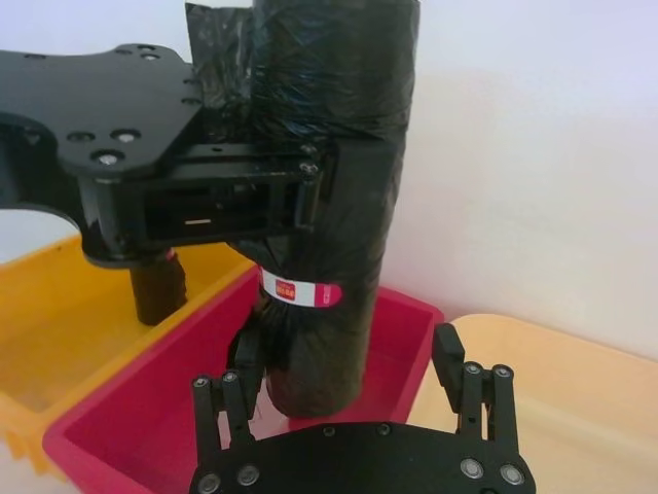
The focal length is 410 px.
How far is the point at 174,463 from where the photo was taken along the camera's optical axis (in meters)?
0.28

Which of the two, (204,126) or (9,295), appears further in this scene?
(9,295)

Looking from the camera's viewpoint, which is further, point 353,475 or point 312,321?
point 312,321

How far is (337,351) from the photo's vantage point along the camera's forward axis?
0.548 feet

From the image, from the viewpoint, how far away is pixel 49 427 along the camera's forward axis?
0.735ft

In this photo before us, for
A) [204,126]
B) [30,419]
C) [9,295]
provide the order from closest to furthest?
[204,126], [30,419], [9,295]

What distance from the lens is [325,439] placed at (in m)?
0.11

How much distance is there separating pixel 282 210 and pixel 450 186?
0.27 meters

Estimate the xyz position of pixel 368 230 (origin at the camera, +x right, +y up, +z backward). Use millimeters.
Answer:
(13, 6, -138)

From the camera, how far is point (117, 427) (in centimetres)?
26.1

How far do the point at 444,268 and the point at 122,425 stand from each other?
0.945ft

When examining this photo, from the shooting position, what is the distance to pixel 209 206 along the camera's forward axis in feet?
0.33

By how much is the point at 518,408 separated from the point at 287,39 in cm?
34.9

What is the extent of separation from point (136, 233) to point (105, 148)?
0.062 ft

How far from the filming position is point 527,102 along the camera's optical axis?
29.0cm

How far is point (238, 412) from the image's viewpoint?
0.13 metres

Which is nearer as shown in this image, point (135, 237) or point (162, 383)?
point (135, 237)

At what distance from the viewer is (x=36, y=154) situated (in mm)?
100

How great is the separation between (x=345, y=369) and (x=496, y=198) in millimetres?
222

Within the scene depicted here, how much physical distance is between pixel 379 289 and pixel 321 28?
300mm

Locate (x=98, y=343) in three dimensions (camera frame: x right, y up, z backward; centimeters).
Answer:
(-21.4, -8.8, -36.8)

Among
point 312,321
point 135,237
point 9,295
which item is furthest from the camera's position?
point 9,295

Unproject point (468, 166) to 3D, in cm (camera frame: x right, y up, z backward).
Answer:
(11.2, 6.6, -32.9)
